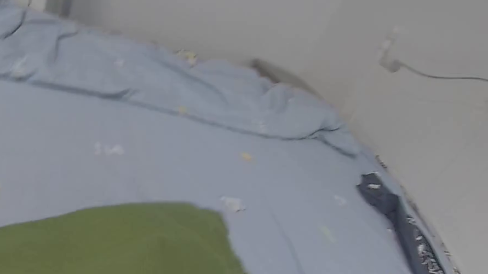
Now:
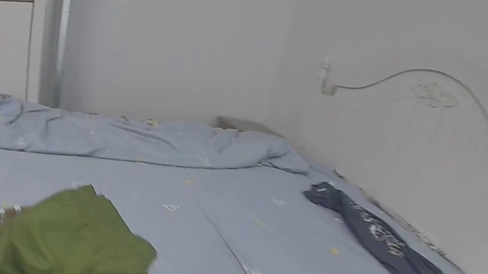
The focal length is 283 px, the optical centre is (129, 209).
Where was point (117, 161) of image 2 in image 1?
[153, 110]
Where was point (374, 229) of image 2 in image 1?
[420, 250]
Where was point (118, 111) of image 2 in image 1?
[139, 32]
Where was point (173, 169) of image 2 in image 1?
[224, 133]
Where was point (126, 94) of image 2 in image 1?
[153, 13]
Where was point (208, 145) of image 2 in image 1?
[264, 105]
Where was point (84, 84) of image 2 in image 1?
out of view
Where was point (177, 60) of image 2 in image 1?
out of view
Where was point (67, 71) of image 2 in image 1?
out of view
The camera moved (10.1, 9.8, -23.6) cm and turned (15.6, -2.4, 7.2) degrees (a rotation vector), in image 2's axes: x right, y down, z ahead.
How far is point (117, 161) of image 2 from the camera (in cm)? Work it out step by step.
Match in image 1: (153, 110)
Lens distortion: small
Without the rotation = (153, 110) rotated by (-15.6, 2.4, -7.2) degrees = (156, 188)
Parallax in x = 156 - 117 = 39 px
Pixels from centre = 156 - 129 = 27 px
Depth = (focal length * move right - pixels from centre * move ahead) / parallax = (283 * 10.1 - 27 * (-23.6)) / 39 = (2858.3 - (-637.2)) / 39 = 3495.5 / 39 = 89.6 cm
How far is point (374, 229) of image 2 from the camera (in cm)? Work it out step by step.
Match in image 1: (420, 250)
Lens distortion: too large to triangulate
Estimated depth ~ 76.4 cm
